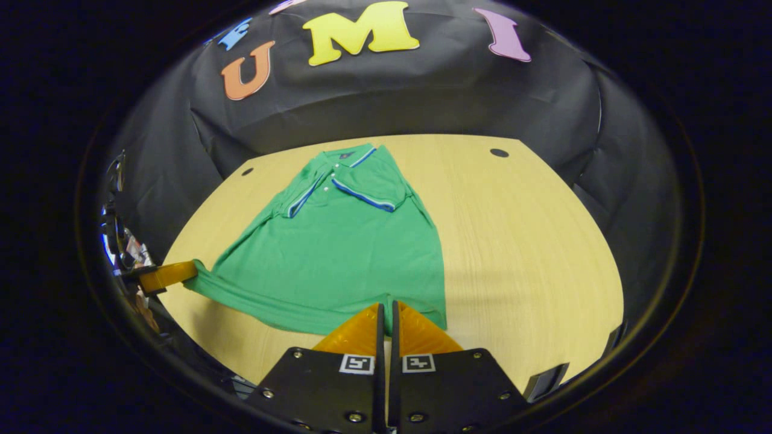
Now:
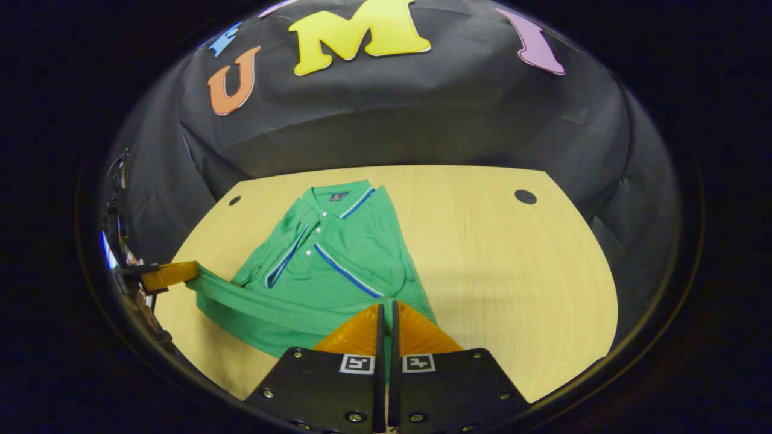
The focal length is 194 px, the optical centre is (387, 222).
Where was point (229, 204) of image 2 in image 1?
[242, 174]
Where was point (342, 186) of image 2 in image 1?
[349, 149]
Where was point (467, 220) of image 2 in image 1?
[451, 165]
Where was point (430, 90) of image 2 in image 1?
[419, 76]
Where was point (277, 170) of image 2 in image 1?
[287, 145]
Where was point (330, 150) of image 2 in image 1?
[337, 125]
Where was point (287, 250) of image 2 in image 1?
[307, 189]
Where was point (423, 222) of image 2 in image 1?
[417, 166]
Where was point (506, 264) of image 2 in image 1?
[485, 189]
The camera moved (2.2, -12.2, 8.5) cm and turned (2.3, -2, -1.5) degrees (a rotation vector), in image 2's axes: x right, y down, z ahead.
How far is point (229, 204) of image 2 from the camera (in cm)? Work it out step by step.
In image 1: (242, 174)
Lens distortion: too large to triangulate
Depth ≈ 51.2 cm
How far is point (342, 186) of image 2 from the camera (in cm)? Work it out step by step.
In image 1: (349, 149)
Lens distortion: too large to triangulate
Depth ≈ 44.5 cm
